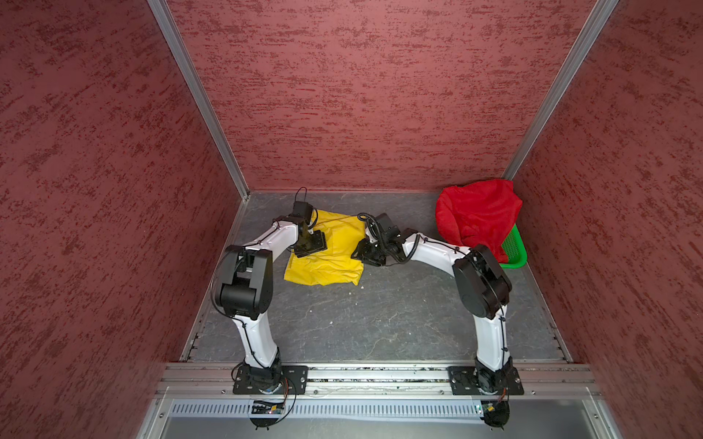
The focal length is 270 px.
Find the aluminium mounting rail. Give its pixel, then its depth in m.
(540, 379), 0.770 m
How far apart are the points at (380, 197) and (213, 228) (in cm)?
70.0
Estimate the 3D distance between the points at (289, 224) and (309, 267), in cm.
29.8
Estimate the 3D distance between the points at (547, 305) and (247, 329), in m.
1.00
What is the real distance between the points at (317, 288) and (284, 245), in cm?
34.0
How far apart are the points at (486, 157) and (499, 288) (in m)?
0.75
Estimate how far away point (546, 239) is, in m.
0.96
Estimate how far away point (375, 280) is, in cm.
95.8
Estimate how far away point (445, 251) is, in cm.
59.9
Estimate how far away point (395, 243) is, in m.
0.72
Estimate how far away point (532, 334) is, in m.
0.84
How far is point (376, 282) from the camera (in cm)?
95.1
